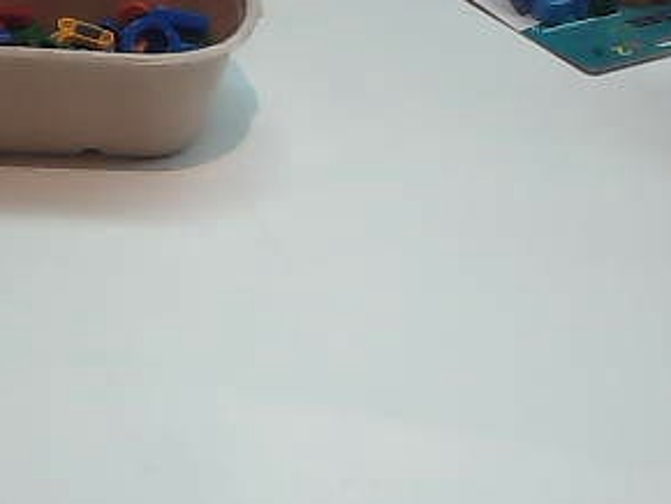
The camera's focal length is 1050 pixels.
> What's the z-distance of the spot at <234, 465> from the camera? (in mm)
approx. 273 millimeters
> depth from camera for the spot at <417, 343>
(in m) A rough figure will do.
approx. 0.32 meters
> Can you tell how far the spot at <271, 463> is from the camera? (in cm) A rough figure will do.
approx. 28 centimeters
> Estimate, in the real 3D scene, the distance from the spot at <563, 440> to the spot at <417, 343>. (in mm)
approx. 53 millimeters
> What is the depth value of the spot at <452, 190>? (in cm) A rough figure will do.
approx. 39 centimeters
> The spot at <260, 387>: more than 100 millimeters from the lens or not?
yes
